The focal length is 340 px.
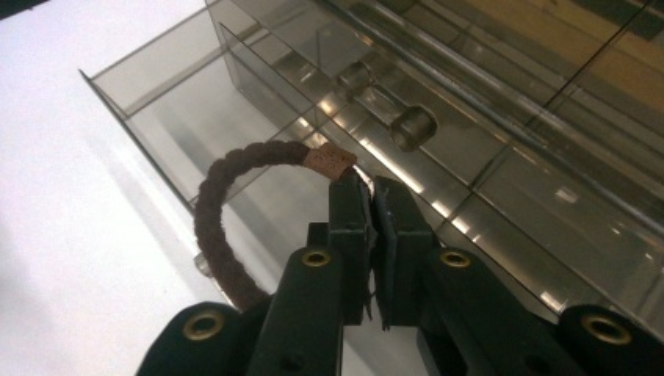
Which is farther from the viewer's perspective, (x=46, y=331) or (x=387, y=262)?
(x=46, y=331)

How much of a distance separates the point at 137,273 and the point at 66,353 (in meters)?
0.042

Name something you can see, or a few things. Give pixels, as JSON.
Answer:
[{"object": "dark brown braided hair tie", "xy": [215, 227]}]

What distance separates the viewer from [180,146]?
0.202 meters

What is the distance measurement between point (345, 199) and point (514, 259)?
4.97 inches

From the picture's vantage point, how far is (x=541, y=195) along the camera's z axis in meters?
0.188

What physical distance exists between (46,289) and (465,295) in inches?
7.73

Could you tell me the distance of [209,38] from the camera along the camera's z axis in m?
0.174

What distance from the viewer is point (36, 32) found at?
247 mm

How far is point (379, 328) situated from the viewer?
0.517 feet

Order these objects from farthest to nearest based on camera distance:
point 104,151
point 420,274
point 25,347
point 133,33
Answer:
point 133,33, point 104,151, point 25,347, point 420,274

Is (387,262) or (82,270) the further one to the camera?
(82,270)

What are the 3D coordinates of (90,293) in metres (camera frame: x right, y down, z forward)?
(-0.117, 0.052, 0.164)

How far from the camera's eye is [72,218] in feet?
0.595

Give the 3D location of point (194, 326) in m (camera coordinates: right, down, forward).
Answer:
(-0.023, 0.024, 0.057)

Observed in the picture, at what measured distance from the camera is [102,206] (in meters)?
0.185

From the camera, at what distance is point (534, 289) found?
0.544 ft

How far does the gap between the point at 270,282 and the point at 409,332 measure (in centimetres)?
7.0
